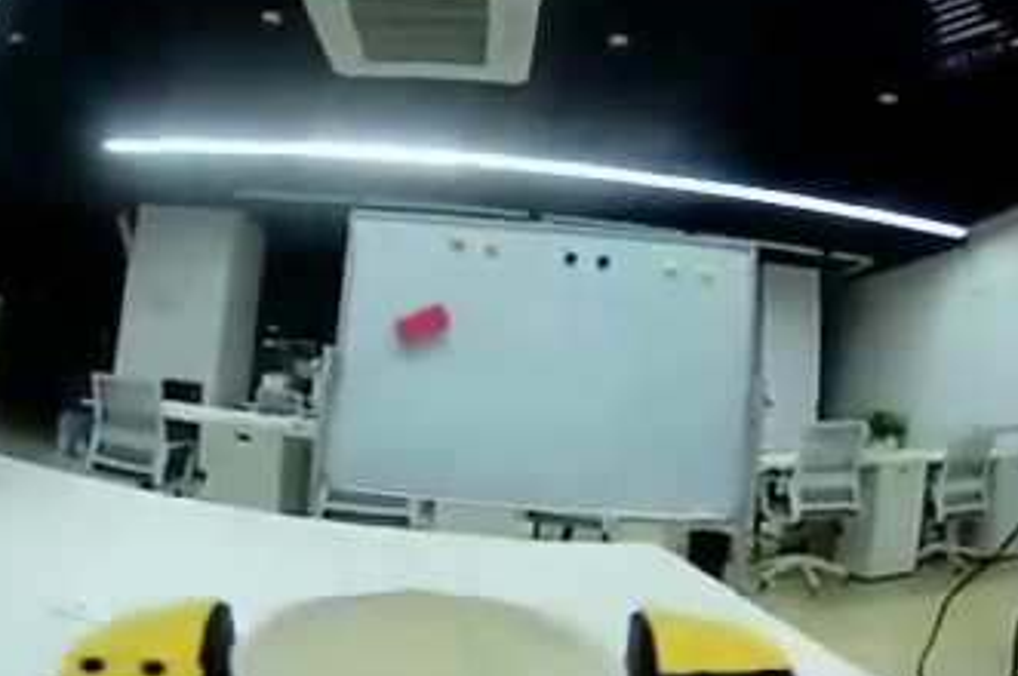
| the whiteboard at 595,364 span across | 1.9 ft |
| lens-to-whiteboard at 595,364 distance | 4.2 ft |
